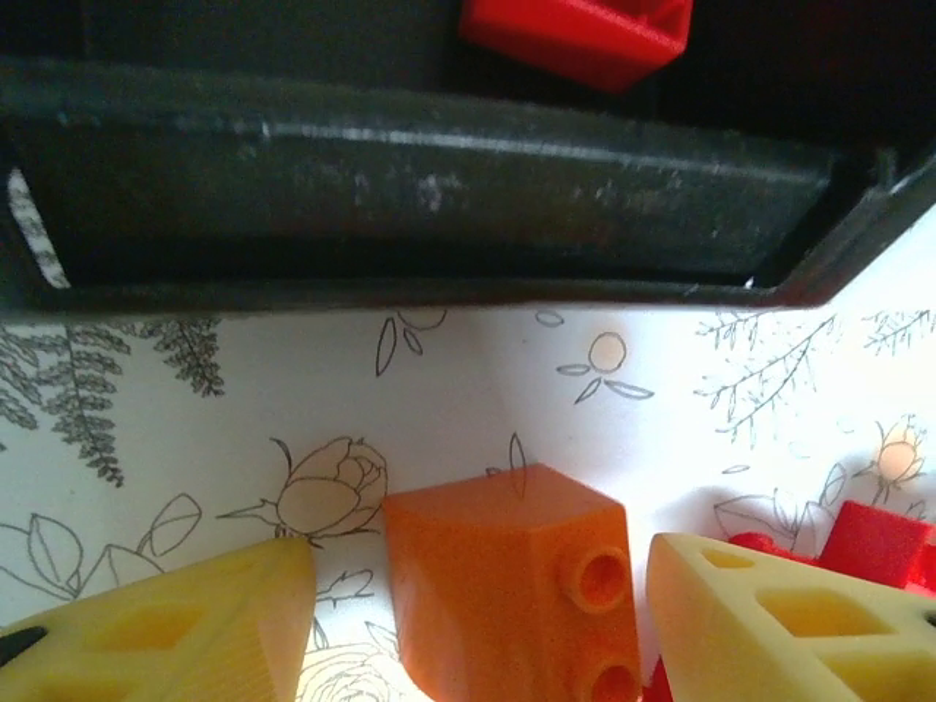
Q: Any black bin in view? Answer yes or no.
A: yes
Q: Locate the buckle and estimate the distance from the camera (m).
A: I don't see the buckle anywhere in the frame.
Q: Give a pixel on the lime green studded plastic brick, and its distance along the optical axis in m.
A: I can't see the lime green studded plastic brick here.
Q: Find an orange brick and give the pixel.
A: 503,585
